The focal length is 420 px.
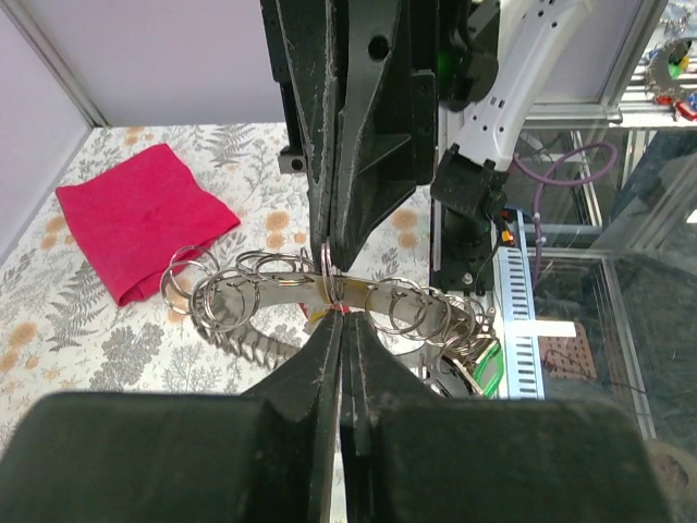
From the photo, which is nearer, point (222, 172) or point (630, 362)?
point (630, 362)

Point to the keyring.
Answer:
(330, 278)

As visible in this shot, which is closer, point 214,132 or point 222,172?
point 222,172

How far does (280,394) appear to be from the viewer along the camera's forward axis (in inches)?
3.00

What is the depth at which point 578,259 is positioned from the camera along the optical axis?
578mm

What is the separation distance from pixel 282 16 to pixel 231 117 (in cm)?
78.4

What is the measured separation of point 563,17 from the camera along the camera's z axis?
1.347 ft

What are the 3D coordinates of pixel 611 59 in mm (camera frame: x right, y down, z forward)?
(428, -342, 688)

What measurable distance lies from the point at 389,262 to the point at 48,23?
0.755 metres

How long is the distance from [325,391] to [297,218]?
24.02 inches

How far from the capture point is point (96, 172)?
2.642 ft

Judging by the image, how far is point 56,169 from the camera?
2.716 ft

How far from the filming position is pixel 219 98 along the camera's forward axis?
0.844 meters

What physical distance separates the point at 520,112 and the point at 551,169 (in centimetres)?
25.0

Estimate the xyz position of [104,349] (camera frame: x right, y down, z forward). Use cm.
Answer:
(-34.6, 11.4, 58.8)

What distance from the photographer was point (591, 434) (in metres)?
0.032

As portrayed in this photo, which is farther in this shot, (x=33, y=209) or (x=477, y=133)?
(x=33, y=209)

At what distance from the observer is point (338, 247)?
0.138m
